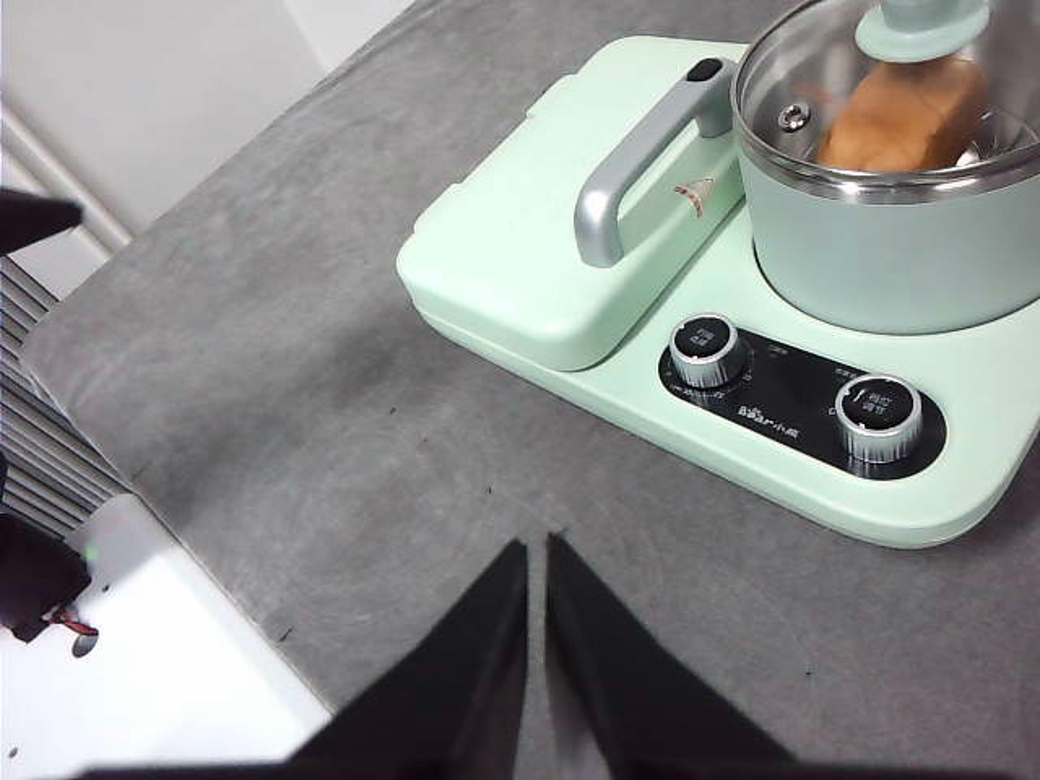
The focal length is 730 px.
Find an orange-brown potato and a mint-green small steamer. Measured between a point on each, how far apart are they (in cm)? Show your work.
Orange-brown potato: at (912, 117), depth ~ 30.8 cm
Mint-green small steamer: at (496, 268), depth ~ 42.0 cm
Difference across the image ~ 18.5 cm
Depth difference = 42.0 - 30.8 = 11.2 cm
Total distance = sqrt(difference across the image**2 + depth difference**2) = sqrt(18.5**2 + 11.2**2) = 21.6 cm
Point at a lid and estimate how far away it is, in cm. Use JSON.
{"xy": [806, 64], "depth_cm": 34.0}
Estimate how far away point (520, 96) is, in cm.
70.4
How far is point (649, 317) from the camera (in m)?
0.400
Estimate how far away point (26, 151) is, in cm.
115.0
